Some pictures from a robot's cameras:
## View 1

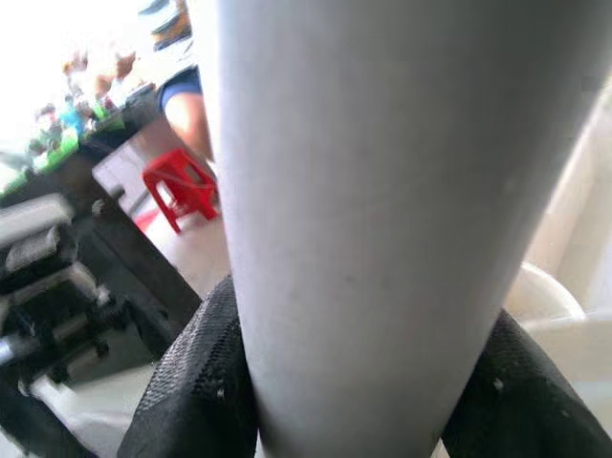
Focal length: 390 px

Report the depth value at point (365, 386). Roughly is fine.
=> Approx. 54mm
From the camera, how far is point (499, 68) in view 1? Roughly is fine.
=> Approx. 37mm
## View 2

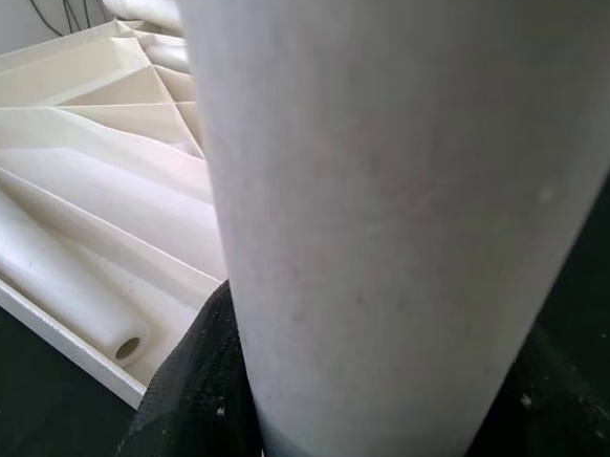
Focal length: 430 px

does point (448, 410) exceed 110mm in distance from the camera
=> Nope
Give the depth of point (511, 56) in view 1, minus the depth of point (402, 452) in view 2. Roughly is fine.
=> -20mm
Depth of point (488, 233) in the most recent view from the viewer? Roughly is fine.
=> Approx. 46mm
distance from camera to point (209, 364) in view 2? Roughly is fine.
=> Approx. 62mm
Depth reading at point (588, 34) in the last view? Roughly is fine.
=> Approx. 36mm
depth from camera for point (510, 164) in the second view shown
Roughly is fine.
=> Approx. 41mm
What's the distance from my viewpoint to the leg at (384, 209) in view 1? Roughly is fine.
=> Approx. 45mm
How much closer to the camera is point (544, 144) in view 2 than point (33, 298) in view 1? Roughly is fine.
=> 183mm
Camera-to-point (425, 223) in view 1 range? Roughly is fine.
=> Approx. 45mm
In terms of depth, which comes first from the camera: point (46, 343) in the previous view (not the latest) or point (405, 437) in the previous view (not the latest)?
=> Point (405, 437) in the previous view (not the latest)
